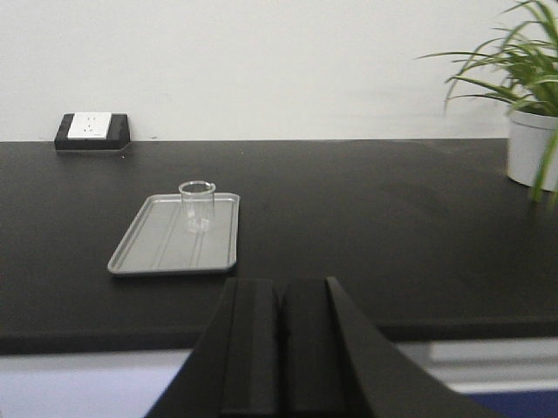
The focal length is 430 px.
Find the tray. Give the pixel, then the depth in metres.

<153, 252>, 0.538 m

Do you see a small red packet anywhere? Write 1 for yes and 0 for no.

0

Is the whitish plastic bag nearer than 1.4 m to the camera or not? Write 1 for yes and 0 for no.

I can't find the whitish plastic bag in this picture.

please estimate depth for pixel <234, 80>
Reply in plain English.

About 1.060 m from the camera.

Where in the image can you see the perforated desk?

I can't find the perforated desk in this picture.

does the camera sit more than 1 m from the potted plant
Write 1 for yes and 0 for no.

0

